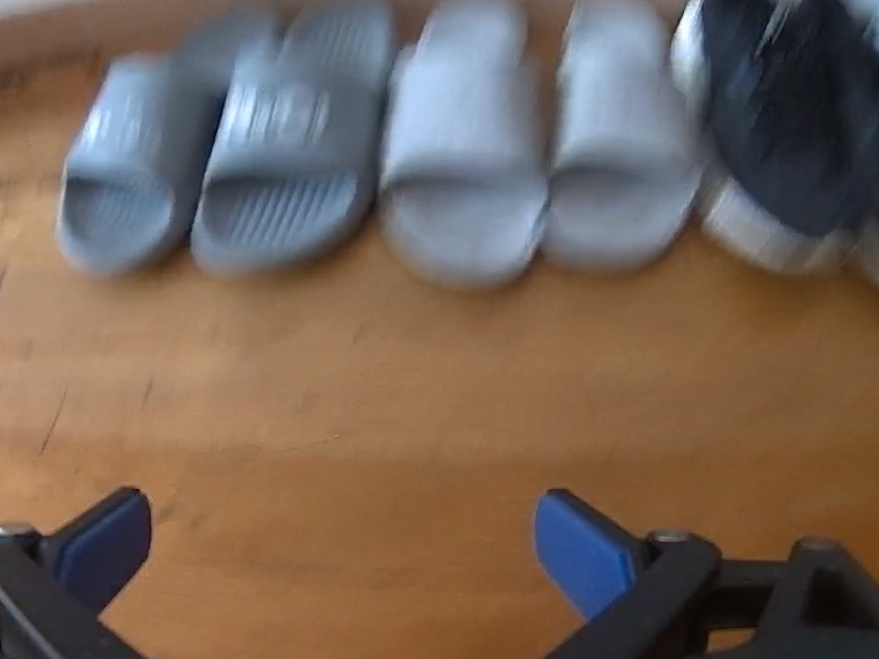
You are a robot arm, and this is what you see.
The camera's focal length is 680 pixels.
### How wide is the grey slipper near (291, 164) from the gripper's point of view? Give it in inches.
4.0in.

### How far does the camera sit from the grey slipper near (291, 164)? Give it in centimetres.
40.7cm.

